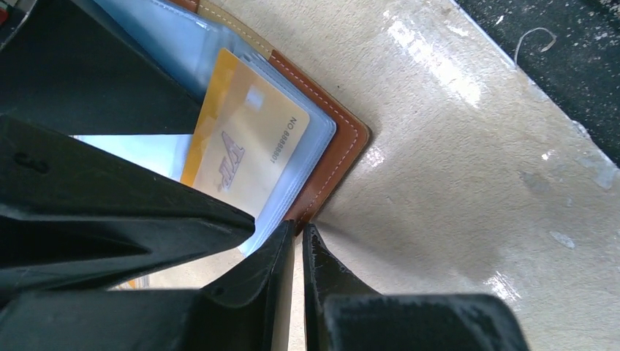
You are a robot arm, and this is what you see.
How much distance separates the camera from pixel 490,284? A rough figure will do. about 12 cm
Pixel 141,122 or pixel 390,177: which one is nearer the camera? pixel 390,177
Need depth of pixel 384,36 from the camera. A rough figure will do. about 11 cm
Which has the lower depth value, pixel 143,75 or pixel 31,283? pixel 31,283
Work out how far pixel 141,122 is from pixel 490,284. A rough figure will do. about 17 cm
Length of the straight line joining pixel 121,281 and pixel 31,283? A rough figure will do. about 2 cm
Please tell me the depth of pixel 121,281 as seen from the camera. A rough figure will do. about 10 cm
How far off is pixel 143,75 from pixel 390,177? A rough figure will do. about 11 cm
